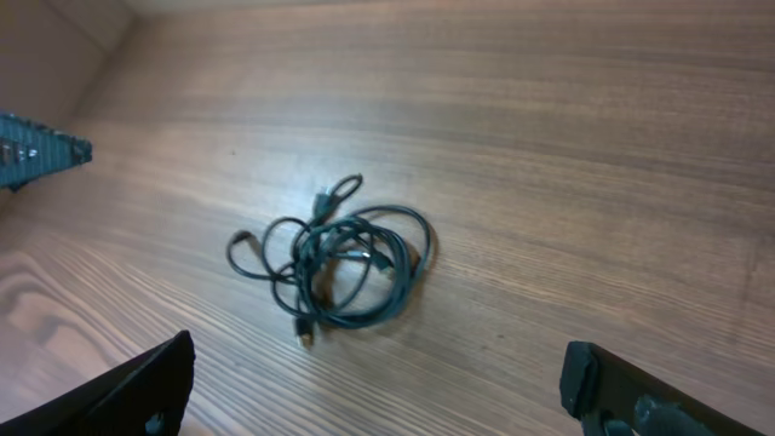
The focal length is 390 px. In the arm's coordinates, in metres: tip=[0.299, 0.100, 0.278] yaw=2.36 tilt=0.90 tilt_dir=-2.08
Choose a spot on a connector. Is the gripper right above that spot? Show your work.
Connector: at (303, 325)
Where the gripper would land: (486, 386)
Offset right in the image ~ -0.189 m
Offset up in the image ~ 0.059 m
Image right, in the arm's axes = (cos(yaw), sin(yaw)) = (cos(2.36), sin(2.36)) = (-0.710, 0.704)
Image up, in the arm's axes = (-sin(yaw), cos(yaw)) = (-0.704, -0.710)
Move = offset right * image right + offset up * image up = -0.189 * (-0.710, 0.704) + 0.059 * (-0.704, -0.710) = (0.093, -0.175) m
New position = tip + move = (0.299, 0.100) + (0.093, -0.175) = (0.392, -0.075) m
Length of the move = sqrt(0.093**2 + (-0.175)**2) = 0.198 m
Lined up (within 0.02 m)? 0.198 >= 0.02, so no
